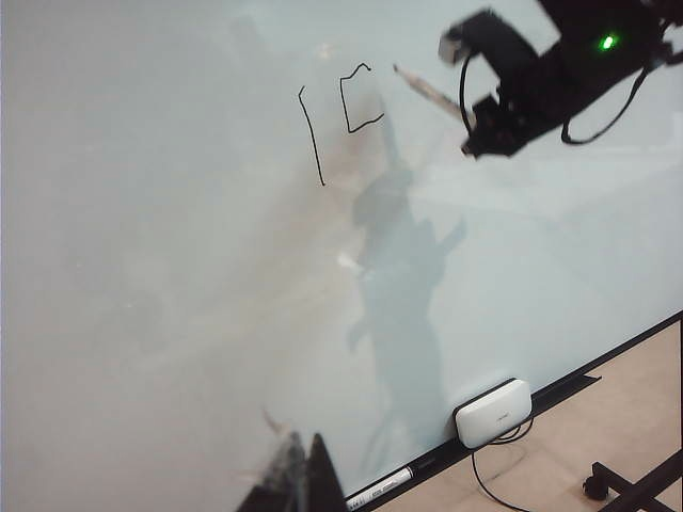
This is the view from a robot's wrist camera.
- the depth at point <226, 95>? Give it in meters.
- 0.493 m.
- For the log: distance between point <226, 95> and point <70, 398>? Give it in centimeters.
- 34.4 cm.
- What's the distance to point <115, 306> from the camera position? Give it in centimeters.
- 49.1 cm.
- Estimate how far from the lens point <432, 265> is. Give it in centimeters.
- 64.4 cm.
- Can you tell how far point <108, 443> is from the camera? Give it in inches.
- 20.3 in.
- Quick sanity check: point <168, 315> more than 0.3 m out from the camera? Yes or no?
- Yes.
